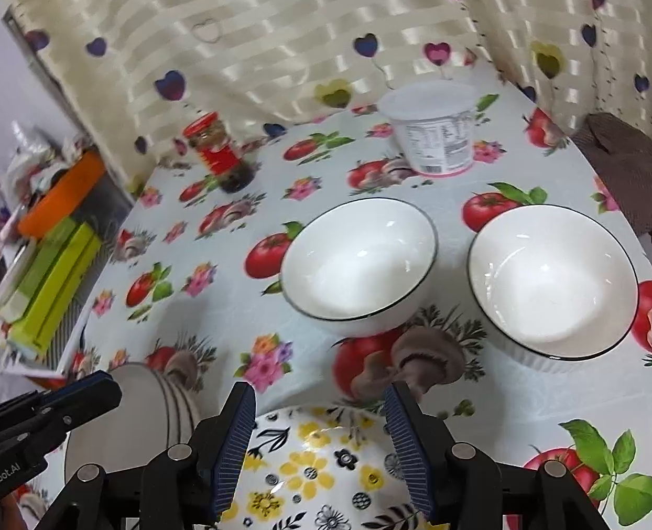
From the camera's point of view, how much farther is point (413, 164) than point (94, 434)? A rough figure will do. 134 mm
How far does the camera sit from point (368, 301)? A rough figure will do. 274 mm
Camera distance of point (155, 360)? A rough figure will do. 327 mm
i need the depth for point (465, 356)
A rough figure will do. 209 mm
